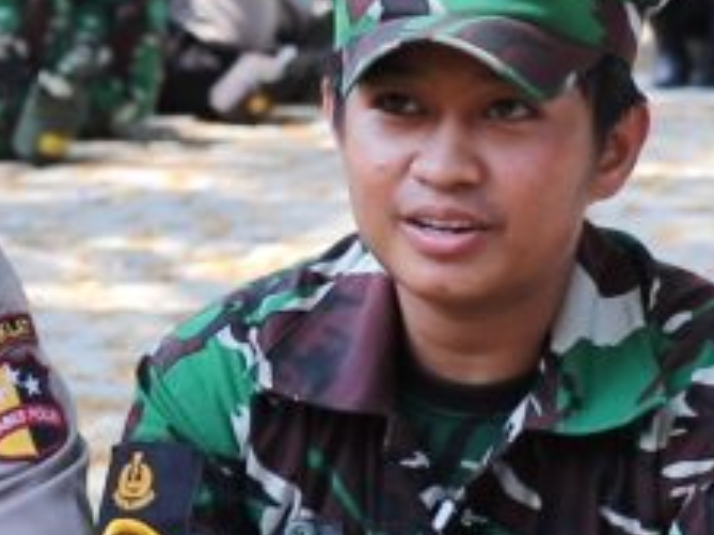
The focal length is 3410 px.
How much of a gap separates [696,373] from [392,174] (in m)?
0.29

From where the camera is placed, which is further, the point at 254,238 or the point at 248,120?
the point at 248,120

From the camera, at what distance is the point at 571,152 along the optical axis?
9.01ft

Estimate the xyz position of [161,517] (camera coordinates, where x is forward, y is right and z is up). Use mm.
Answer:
(2771, -159, -203)

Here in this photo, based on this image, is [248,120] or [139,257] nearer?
[139,257]

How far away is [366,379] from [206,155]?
9.02 meters

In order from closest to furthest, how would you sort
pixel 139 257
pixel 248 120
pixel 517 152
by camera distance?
pixel 517 152 < pixel 139 257 < pixel 248 120

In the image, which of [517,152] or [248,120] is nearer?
[517,152]

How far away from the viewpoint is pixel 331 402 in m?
2.75

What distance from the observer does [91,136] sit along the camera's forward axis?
12047 mm

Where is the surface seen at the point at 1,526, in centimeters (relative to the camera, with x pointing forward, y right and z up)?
(290, -30, -22)

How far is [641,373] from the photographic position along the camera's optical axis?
275 cm

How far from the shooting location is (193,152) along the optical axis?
1187 cm

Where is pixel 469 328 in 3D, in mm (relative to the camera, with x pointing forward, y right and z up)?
(2805, 92, -50)

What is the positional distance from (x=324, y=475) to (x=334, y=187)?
8.00 meters

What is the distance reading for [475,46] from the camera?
2659mm

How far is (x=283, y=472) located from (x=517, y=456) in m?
0.20

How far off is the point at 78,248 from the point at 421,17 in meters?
6.76

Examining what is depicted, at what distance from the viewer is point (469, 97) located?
8.97ft

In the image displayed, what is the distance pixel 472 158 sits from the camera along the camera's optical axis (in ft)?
8.93

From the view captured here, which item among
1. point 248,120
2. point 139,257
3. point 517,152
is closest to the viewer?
point 517,152

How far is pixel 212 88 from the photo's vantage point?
41.9 ft

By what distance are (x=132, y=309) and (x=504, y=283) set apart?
5.69 m
